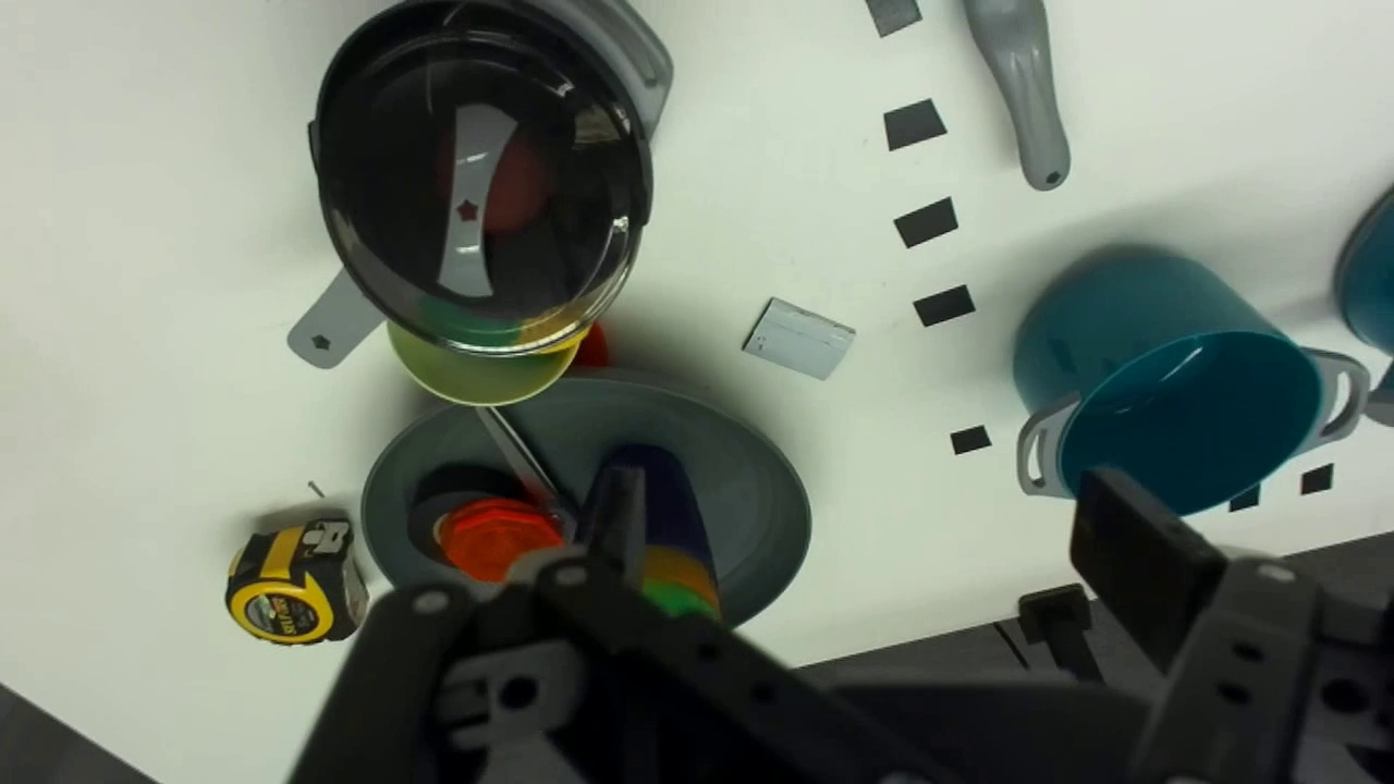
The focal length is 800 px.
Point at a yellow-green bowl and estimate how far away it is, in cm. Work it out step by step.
Pixel: (474, 381)
Opposite edges: (402, 363), (566, 369)
Size in the image = √((566 - 402)² + (369 - 363)²) = 164 px
Actual size ≈ 6.9 cm
Depth = focal length · actual size / size in the image = 800 · 6.9 / 164 = 33.7 cm
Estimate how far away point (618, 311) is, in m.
0.416
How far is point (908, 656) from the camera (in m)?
0.617
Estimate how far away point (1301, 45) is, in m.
0.341
